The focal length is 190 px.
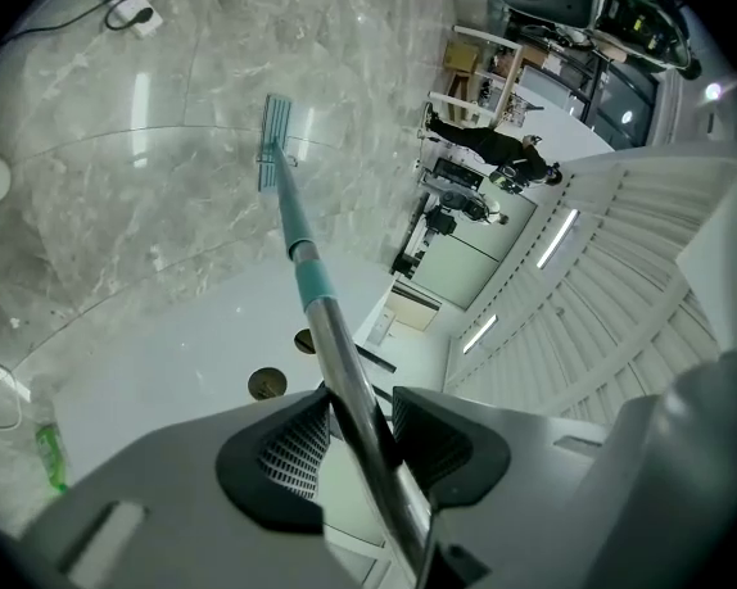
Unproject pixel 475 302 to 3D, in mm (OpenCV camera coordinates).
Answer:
(2975, 204, 5012)

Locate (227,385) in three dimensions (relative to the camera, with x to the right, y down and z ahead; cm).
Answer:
(-37.0, 24.0, 41.1)

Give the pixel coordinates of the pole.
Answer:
[324,318]

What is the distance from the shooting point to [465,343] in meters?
4.87

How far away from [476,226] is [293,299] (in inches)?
198.03

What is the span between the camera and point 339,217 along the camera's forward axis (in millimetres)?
1312

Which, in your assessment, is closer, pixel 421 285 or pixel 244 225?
pixel 244 225

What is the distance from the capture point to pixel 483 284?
4960 millimetres

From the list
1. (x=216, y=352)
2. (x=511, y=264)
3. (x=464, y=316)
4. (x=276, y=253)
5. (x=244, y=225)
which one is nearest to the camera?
(x=216, y=352)

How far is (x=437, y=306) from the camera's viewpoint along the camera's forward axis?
17.666 feet

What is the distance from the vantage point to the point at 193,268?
517mm

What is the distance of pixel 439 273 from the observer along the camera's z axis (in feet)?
17.43

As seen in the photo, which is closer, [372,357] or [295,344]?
[295,344]

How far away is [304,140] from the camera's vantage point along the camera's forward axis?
0.67 meters

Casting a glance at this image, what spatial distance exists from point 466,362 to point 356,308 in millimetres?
4321

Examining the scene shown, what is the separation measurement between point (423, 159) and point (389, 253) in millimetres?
1856

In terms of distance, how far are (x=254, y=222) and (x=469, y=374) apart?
15.618 ft

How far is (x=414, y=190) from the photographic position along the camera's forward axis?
3.00m
